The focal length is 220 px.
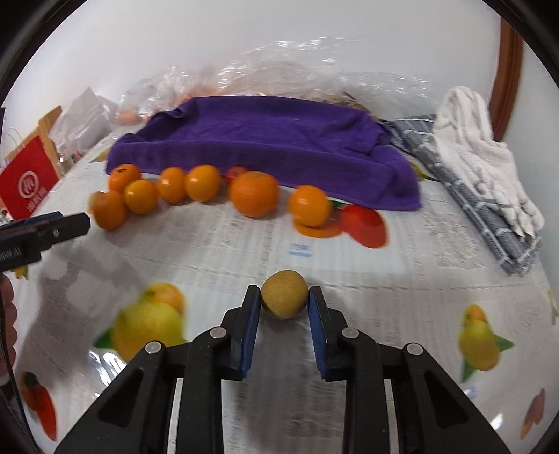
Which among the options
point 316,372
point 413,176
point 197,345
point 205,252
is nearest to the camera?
point 197,345

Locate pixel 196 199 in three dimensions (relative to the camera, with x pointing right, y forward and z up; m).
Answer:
(-0.077, 0.176, 0.034)

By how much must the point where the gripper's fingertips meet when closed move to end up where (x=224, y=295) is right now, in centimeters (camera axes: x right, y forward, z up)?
(-3.9, 0.1, -0.1)

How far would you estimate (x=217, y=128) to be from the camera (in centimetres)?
28.8

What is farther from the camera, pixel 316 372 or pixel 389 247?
pixel 389 247

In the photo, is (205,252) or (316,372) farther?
(205,252)

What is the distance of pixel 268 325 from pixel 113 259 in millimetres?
140

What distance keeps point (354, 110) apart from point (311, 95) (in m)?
0.09

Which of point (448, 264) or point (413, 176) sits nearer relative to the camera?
point (448, 264)

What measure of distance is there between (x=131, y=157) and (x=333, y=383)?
30.4 cm

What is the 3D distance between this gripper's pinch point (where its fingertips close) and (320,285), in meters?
0.03

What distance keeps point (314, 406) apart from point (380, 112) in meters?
0.46

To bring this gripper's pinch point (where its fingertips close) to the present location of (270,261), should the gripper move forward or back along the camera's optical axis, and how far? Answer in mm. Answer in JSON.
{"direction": "forward", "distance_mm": 21}

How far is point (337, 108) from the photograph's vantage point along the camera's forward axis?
0.30 metres

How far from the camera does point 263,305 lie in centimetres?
10.9

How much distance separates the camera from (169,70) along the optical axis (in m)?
0.31

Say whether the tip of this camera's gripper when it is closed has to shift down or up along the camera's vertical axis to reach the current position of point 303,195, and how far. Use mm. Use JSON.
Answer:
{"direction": "up", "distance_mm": 69}

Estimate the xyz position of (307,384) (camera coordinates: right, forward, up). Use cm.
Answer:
(1.3, 9.6, -8.0)

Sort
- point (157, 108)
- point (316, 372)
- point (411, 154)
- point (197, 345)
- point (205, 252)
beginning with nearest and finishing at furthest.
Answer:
point (197, 345)
point (316, 372)
point (205, 252)
point (411, 154)
point (157, 108)

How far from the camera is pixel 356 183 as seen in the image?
18.6 cm

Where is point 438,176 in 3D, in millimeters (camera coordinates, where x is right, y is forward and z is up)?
(221, 239, 87)

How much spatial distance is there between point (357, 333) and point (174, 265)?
13.0 centimetres

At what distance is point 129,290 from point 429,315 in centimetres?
22.0

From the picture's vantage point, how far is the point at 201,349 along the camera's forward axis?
6.4 cm

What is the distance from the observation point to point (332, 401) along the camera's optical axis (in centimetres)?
8.9

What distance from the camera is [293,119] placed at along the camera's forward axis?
0.32 meters

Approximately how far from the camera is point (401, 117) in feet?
1.09
